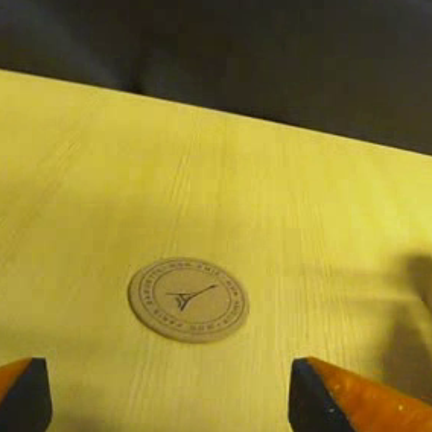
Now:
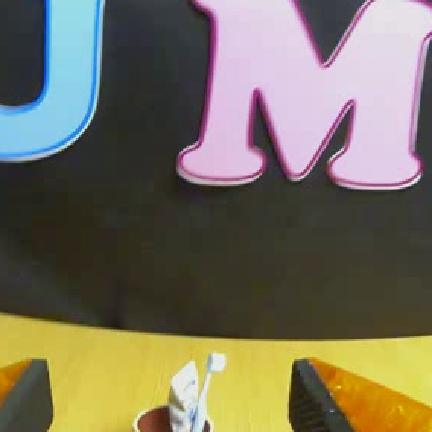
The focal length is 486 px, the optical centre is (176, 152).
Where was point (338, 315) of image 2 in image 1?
[402, 114]
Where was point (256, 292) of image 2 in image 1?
[317, 65]
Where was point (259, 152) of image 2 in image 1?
out of view
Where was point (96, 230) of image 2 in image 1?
out of view
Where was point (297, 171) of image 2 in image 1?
out of view
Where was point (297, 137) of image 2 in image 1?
out of view
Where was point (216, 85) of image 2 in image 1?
out of view
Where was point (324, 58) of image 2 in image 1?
out of view
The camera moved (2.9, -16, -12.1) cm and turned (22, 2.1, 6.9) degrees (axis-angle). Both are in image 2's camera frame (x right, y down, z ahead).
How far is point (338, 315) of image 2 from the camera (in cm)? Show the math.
Match in image 1: (402, 114)
Lens distortion: too large to triangulate
Depth by eye ≈ 72.3 cm
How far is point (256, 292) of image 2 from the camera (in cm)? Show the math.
Match in image 1: (317, 65)
Lens distortion: too large to triangulate
Depth by eye ≈ 71.4 cm
